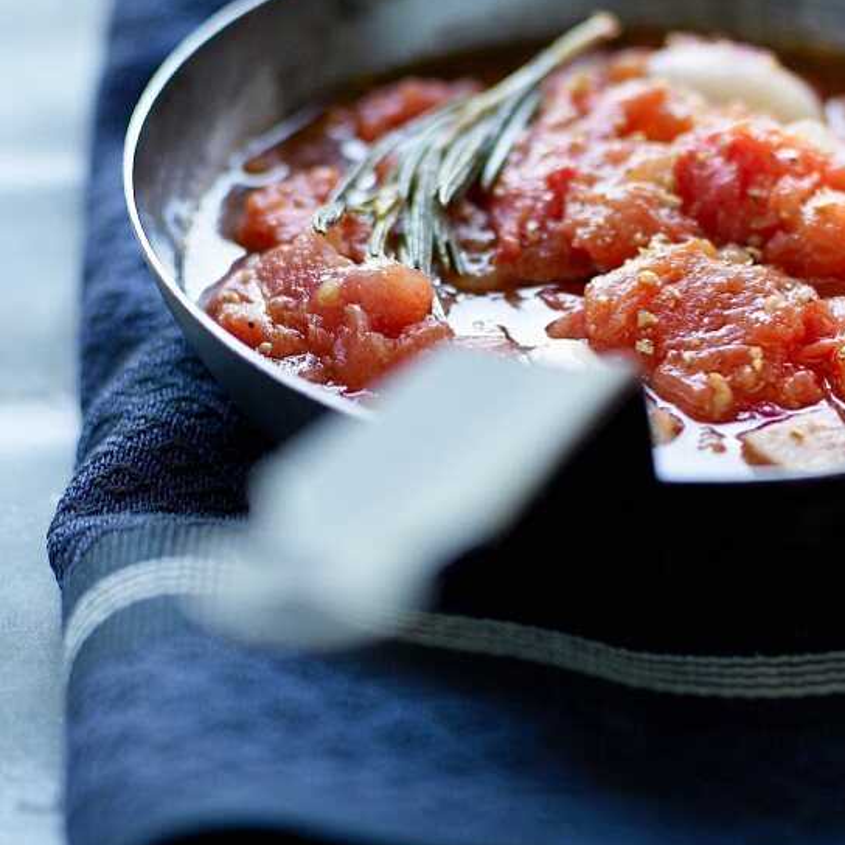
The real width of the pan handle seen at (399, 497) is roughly 0.026 meters.
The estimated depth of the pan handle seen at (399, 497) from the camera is 0.415 meters.
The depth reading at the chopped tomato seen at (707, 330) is 0.510 meters.
